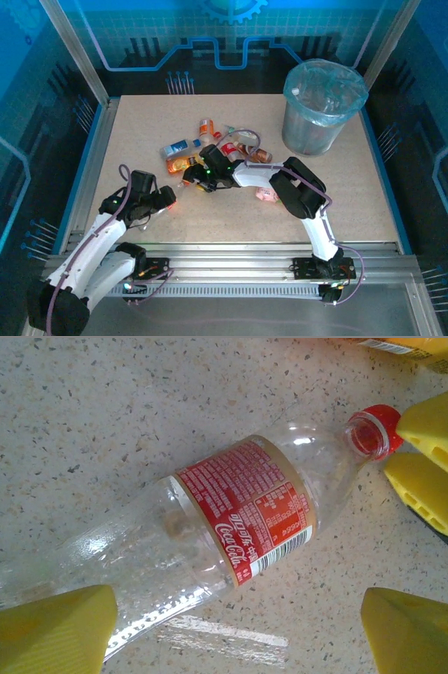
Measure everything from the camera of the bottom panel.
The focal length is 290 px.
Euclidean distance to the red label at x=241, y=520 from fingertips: 3 centimeters.
